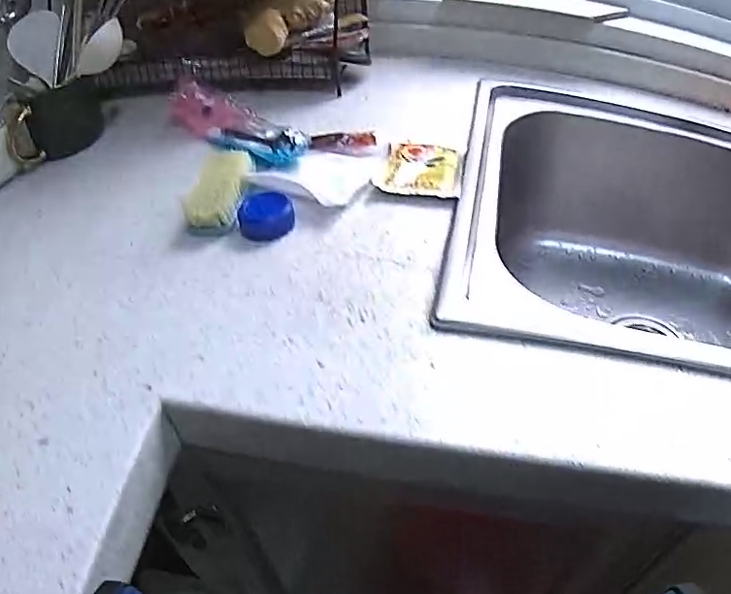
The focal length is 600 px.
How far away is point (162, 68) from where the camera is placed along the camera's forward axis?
639mm

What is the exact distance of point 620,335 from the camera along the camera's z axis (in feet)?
1.16

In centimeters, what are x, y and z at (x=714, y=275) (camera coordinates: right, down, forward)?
(44.2, -4.5, 67.0)

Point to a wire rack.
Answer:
(212, 13)

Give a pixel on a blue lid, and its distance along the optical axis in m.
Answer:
(265, 216), 0.435 m

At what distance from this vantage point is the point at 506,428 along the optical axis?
31.4cm

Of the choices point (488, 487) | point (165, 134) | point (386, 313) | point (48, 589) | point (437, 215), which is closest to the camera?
point (48, 589)

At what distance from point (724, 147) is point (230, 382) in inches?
23.07

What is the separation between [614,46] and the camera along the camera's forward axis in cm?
64.3

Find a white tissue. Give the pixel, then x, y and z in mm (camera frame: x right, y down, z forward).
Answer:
[323, 180], at (-35, -98, 491)

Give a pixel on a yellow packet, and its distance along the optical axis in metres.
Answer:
(417, 170), 0.495 metres

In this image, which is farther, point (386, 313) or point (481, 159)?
point (481, 159)

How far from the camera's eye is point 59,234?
477mm

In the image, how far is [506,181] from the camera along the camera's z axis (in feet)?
2.06

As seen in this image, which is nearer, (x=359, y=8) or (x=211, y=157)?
(x=211, y=157)

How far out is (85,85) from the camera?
1.833ft

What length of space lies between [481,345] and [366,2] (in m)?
0.51

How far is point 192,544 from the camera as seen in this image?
549 millimetres

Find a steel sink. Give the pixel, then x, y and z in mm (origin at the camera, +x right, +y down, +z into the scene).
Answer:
(668, 246), at (375, -77, 677)

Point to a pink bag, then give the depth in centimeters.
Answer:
(204, 107), 55.5 centimeters

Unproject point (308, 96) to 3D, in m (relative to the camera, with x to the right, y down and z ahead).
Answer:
(-0.063, -0.223, 0.631)

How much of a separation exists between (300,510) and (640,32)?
0.65 m

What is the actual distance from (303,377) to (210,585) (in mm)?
450
